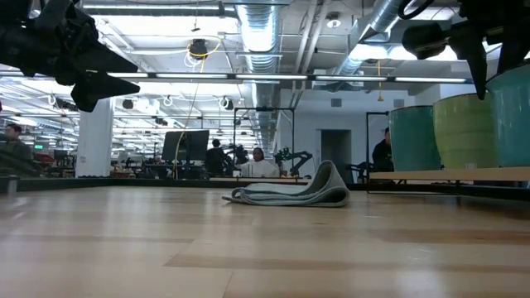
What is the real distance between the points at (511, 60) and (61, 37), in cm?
52.4
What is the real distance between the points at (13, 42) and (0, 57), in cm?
2.9
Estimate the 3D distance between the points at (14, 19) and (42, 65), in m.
0.079
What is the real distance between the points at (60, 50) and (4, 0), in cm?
11.9
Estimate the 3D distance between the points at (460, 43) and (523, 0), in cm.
6.2
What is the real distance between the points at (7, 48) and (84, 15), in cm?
10.8
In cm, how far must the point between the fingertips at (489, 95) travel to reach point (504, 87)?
1.5
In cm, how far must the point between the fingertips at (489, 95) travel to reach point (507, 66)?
3.3
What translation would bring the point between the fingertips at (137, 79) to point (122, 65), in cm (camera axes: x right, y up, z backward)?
-0.4, 1.0, 3.3
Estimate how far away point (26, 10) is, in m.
0.374
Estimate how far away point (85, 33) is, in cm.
35.6
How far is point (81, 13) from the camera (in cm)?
39.8
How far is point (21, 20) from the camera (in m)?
0.384
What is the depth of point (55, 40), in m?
0.310
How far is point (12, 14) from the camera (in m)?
0.366
